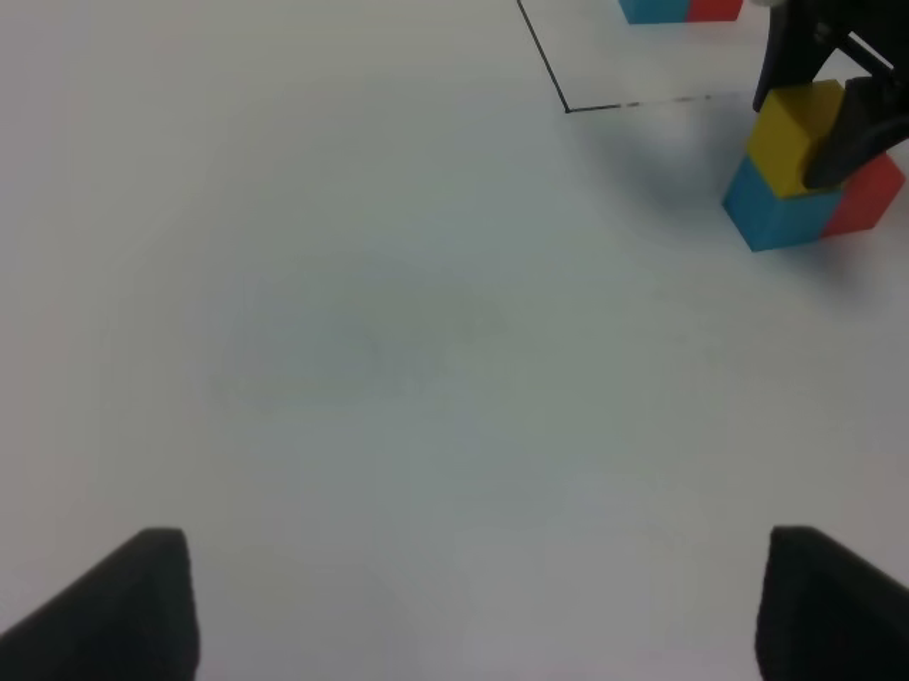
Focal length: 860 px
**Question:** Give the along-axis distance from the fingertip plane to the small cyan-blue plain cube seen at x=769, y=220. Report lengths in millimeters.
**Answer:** Close to 338 millimeters.

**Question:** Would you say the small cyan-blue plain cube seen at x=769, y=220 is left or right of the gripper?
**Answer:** My answer: right.

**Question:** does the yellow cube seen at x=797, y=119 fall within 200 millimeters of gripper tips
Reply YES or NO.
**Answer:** NO

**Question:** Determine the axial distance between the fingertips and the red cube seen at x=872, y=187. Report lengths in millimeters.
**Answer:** Looks like 344 millimeters.

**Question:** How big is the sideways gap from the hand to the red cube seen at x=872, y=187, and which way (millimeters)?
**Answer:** About 212 millimeters right, I think.

